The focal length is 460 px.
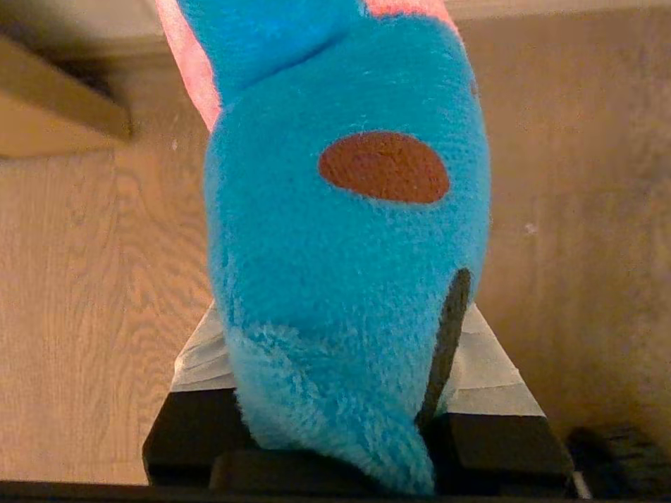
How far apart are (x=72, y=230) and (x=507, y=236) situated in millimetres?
544

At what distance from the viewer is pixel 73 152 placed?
0.53 metres

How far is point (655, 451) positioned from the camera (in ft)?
1.73

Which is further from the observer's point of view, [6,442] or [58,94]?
[6,442]

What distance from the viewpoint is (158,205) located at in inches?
21.70

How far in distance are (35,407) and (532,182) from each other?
27.53 inches

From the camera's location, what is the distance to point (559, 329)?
60.8cm

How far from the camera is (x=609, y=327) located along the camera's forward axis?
24.13 inches

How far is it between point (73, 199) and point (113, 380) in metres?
0.24

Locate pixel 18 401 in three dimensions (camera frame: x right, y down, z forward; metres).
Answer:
(-0.417, 0.198, 0.561)

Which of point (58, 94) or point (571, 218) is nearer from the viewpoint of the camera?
point (58, 94)

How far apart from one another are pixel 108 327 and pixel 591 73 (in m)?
0.67

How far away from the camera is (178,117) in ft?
1.79

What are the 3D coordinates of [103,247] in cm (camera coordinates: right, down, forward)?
(-29.1, -0.5, 54.9)

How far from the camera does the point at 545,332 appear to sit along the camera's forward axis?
0.61 m

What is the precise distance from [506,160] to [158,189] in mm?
430

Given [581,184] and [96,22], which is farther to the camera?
[581,184]

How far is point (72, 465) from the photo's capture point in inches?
22.60

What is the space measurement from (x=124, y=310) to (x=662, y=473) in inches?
24.87

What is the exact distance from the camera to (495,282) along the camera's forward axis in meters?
0.60

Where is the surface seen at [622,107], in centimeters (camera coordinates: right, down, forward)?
(34.5, -17.5, 59.1)
